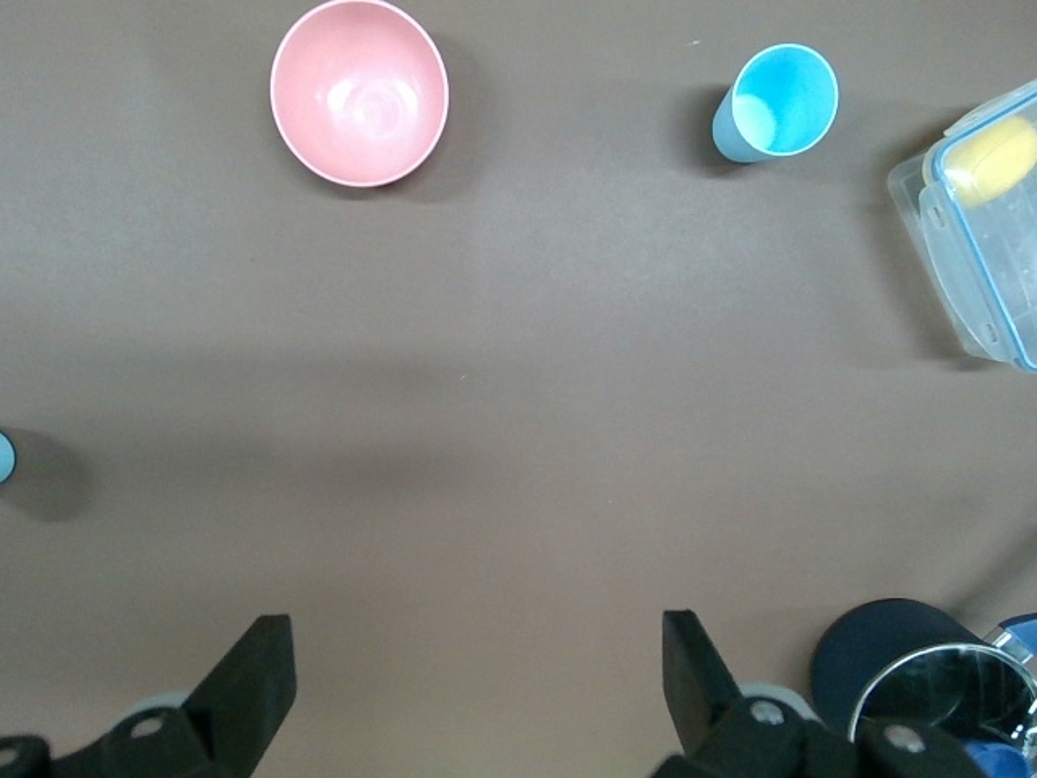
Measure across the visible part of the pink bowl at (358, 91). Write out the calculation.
True span ≈ 13.7 cm
Opposite edges: (269, 94), (449, 94)
Span in the image = 449 - 269 = 180 px
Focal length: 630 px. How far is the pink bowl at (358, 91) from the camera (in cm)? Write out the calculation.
Distance from the camera = focal length × true span / span in the image = 630 × 13.7 / 180 = 48.0 cm
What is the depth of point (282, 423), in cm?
57.2
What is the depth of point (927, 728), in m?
0.10
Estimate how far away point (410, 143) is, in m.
0.51
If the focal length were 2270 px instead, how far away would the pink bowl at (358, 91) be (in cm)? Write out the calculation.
Distance from the camera = focal length × true span / span in the image = 2270 × 13.7 / 180 = 172.8 cm
